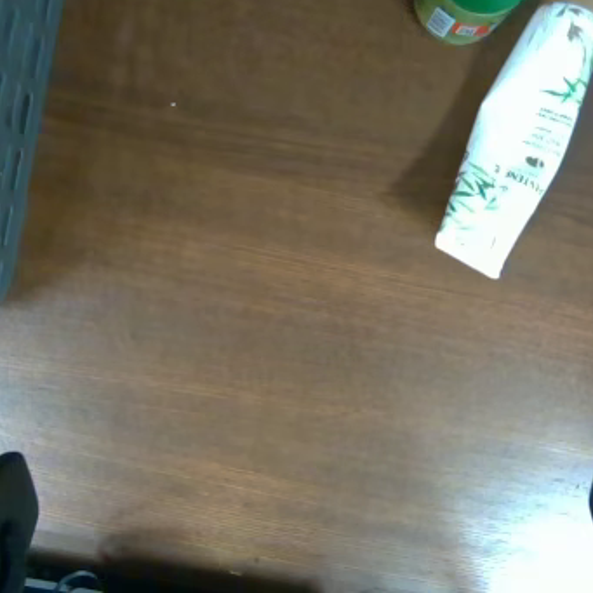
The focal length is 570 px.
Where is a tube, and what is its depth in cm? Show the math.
Pixel: (538, 91)
Opposite edges: (485, 100), (571, 133)
Size in the image = √((571 − 485)² + (133 − 100)²) = 92 px
Physical size ≈ 6.3 cm
Depth = focal length × physical size / size in the image = 570 × 6.3 / 92 = 39.0 cm
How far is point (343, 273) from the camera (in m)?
0.421
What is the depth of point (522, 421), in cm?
43.2
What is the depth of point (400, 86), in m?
0.416
